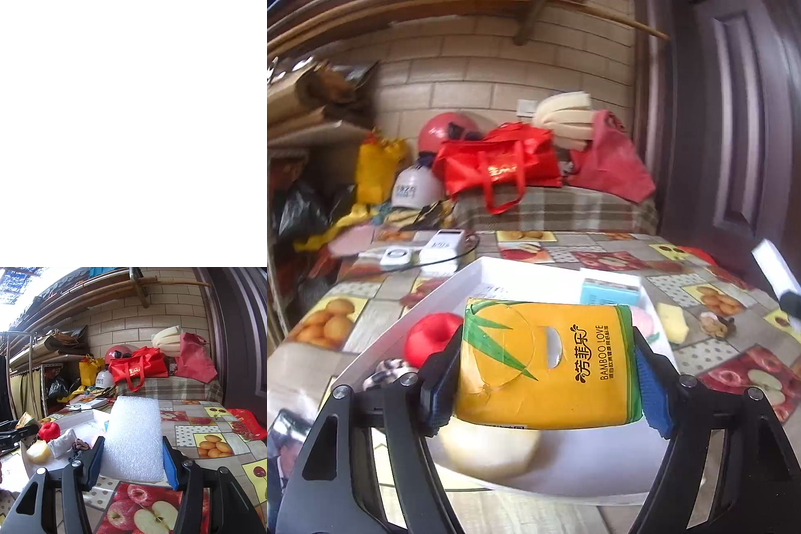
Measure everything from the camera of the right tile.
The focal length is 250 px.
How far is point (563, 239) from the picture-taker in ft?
2.23

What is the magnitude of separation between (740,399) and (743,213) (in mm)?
945

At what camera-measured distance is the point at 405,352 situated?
0.18 meters

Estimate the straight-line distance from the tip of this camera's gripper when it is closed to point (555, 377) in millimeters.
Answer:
46

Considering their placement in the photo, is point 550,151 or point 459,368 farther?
point 550,151

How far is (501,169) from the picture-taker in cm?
73.2

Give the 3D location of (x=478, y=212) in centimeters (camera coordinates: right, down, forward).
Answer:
(-17.7, -17.4, 78.5)

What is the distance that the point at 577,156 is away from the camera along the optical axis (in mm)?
908

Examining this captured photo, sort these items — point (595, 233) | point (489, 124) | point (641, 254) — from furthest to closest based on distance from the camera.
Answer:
point (489, 124) > point (595, 233) > point (641, 254)

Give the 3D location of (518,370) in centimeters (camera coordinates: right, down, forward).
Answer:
(-0.6, 3.7, 8.5)

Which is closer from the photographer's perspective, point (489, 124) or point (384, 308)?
point (384, 308)

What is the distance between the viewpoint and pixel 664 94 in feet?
2.54

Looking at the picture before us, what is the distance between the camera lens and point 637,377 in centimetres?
8.5

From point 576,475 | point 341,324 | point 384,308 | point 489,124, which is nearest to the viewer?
point 576,475

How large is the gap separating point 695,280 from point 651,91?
34.28 inches

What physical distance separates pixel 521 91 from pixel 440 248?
0.93 m

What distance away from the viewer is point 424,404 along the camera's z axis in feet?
0.22

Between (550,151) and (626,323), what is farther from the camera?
(550,151)

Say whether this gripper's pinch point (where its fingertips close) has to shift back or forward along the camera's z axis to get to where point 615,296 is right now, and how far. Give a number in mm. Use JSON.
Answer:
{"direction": "forward", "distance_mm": 168}

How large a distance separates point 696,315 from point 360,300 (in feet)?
1.68

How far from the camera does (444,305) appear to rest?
294mm

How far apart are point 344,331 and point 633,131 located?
48.12 inches

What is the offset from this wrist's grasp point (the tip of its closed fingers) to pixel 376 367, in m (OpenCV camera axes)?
(-0.136, 0.045, 0.037)

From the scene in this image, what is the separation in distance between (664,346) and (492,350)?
0.19 metres

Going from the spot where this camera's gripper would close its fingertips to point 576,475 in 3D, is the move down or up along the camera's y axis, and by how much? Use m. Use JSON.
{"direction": "down", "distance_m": 0.103}

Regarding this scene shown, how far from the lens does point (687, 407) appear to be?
57 millimetres

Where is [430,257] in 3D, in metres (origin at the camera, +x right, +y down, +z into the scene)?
(-0.183, -0.016, 0.421)
